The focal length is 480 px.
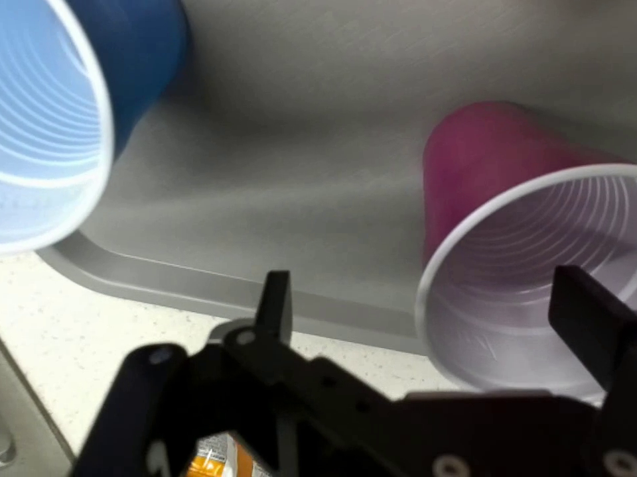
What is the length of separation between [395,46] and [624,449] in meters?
0.192

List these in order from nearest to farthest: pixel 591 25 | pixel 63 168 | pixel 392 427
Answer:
pixel 392 427, pixel 63 168, pixel 591 25

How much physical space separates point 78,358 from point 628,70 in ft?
1.205

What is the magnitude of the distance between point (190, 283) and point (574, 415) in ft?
0.771

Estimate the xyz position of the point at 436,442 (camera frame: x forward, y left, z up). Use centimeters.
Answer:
(7.4, -1.8, -3.1)

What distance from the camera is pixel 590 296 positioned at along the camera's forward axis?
0.439ft

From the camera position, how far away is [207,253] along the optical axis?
285 millimetres

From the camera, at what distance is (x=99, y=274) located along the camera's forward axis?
0.281 meters

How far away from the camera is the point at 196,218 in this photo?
273 mm

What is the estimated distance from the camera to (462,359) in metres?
0.170

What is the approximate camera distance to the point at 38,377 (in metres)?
0.349

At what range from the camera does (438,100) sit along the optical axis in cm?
23.3

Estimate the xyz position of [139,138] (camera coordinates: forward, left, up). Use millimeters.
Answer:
(250, 92, 52)

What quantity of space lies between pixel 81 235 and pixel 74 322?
7.3 cm

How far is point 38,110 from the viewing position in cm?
19.4

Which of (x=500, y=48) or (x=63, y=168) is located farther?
(x=500, y=48)

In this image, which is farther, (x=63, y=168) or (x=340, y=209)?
(x=340, y=209)

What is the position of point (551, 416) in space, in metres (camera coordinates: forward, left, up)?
(0.087, -0.042, -0.032)

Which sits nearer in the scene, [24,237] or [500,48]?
[24,237]

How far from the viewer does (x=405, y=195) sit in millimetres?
260

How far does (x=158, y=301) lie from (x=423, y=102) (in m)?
0.186

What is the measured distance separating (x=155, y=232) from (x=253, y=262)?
0.058 meters

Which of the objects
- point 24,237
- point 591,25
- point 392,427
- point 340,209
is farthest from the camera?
point 340,209
